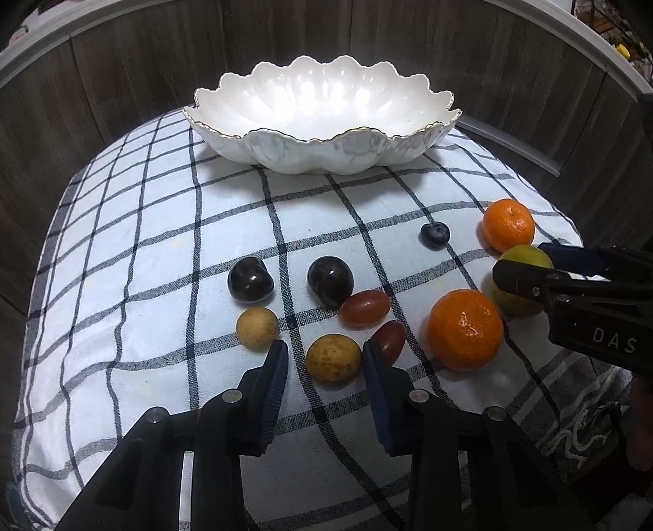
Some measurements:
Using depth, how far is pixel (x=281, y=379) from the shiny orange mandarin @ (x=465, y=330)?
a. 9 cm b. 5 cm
a. 9 cm
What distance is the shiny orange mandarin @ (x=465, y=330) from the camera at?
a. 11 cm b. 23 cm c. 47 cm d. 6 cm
a. 11 cm
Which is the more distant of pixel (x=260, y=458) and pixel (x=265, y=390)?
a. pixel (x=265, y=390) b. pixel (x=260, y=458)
b. pixel (x=260, y=458)
